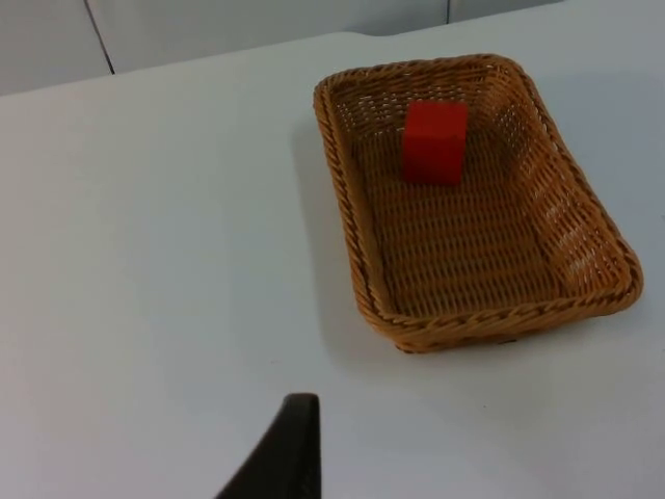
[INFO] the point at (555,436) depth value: 417 millimeters
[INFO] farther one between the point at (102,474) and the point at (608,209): the point at (608,209)
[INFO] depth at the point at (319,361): 463 millimeters
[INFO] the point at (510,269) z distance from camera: 489 millimeters
